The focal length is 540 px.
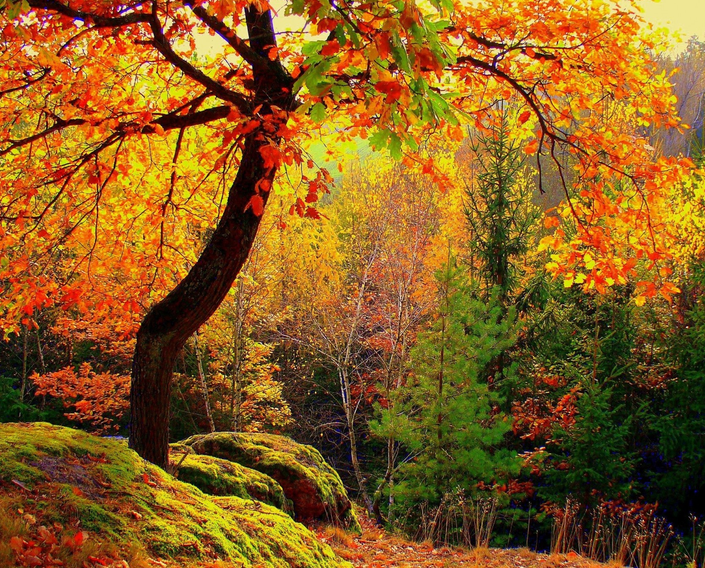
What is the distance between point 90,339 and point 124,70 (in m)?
9.72

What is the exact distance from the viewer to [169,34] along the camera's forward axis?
4.29 m

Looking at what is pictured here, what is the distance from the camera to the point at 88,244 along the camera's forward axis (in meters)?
8.16

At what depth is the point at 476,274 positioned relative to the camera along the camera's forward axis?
40.9 ft

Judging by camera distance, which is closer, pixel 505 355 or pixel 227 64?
pixel 227 64

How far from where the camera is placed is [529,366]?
11.5 m

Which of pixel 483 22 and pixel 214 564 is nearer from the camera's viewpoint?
pixel 214 564

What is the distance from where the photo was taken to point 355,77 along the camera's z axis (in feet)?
10.1

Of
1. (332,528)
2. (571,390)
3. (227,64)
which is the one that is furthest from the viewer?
(571,390)

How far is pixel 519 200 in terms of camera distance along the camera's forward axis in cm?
1142

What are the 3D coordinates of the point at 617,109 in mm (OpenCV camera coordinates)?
(5672, -3734, 11484)

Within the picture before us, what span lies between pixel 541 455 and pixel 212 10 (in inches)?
334

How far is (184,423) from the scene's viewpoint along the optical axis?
1262cm

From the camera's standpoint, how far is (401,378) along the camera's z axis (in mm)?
13038

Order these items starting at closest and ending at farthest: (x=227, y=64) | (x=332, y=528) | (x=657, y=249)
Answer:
(x=657, y=249)
(x=227, y=64)
(x=332, y=528)

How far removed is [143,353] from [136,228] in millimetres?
3495

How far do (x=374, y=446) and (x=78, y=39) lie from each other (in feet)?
43.8

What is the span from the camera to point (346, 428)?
52.9ft

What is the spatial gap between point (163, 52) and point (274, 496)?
14.6 ft

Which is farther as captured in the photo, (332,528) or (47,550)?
(332,528)

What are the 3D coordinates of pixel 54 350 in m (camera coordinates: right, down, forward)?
(-7.21, 1.60, 13.40)

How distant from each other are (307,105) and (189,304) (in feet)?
8.33

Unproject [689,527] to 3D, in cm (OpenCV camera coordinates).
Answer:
(538, 388, 863)
